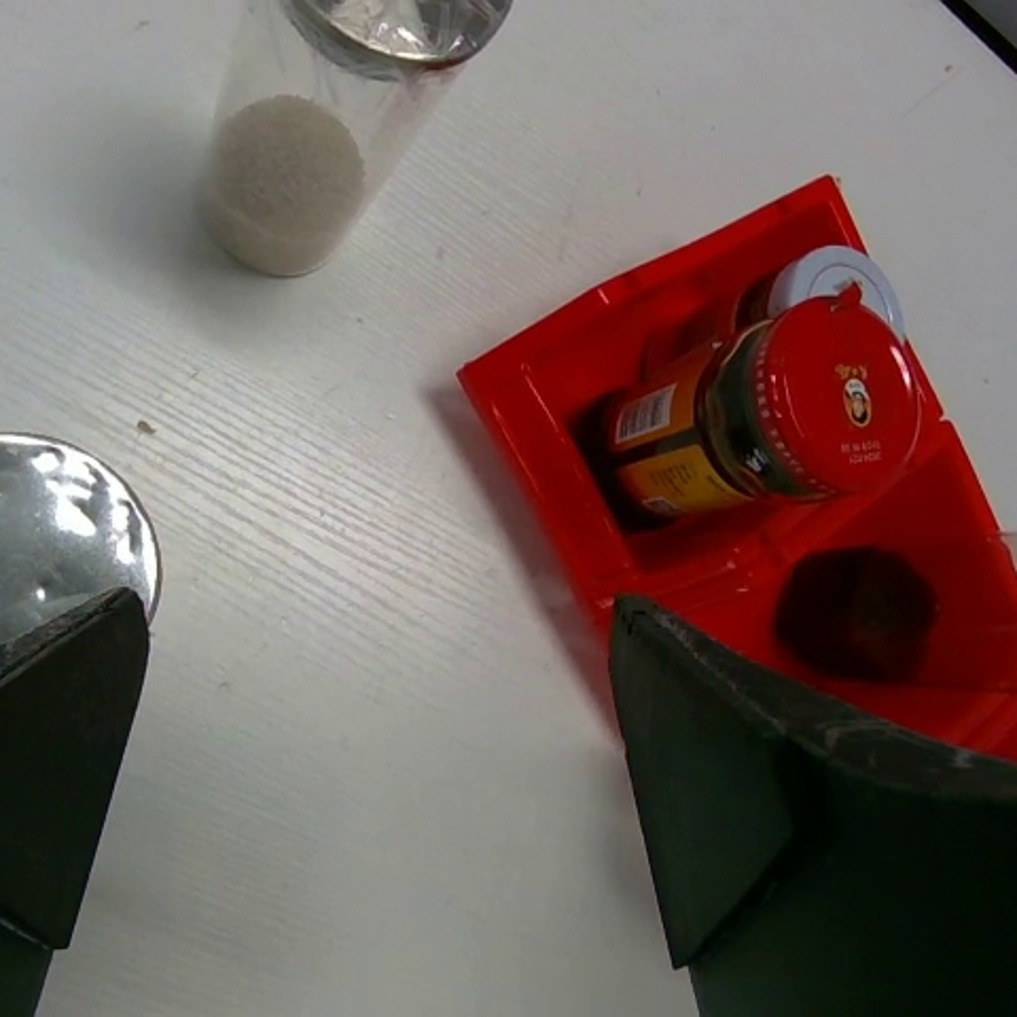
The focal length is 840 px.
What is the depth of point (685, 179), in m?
0.43
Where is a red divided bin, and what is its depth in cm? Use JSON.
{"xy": [719, 571], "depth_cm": 31.8}
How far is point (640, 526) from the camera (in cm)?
35.0
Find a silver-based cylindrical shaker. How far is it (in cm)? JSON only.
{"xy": [331, 85], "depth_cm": 22.0}
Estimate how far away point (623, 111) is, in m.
0.42
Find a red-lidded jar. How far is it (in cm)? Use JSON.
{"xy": [804, 407], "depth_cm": 25.6}
